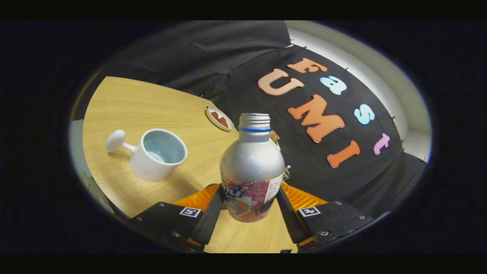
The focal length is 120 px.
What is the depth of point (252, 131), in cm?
9.7
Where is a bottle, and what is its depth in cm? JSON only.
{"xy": [252, 160], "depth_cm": 9.4}
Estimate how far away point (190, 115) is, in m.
0.447
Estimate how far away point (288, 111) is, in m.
0.788
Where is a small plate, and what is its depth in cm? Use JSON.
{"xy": [210, 109], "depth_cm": 61.7}
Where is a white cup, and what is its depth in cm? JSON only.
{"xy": [159, 152], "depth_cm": 18.9}
